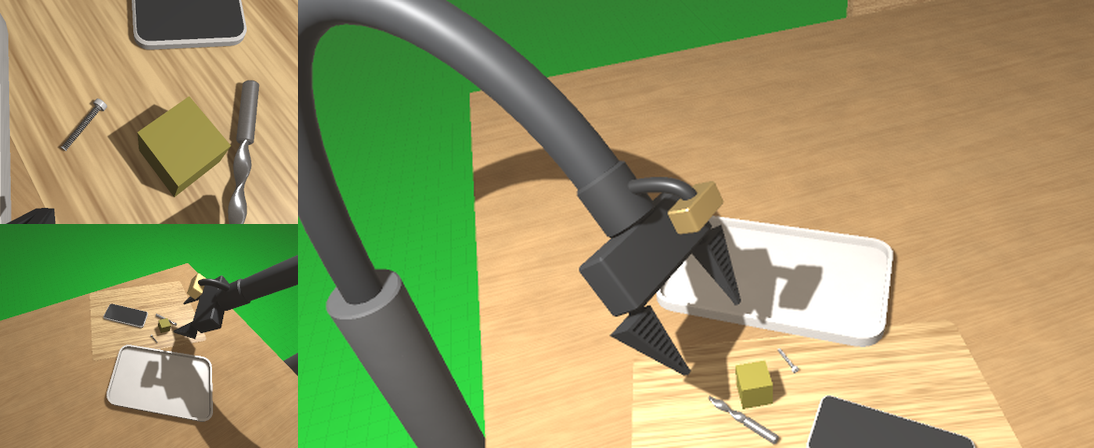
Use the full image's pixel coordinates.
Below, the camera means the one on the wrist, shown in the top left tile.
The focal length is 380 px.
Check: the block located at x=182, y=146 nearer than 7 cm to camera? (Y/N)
N
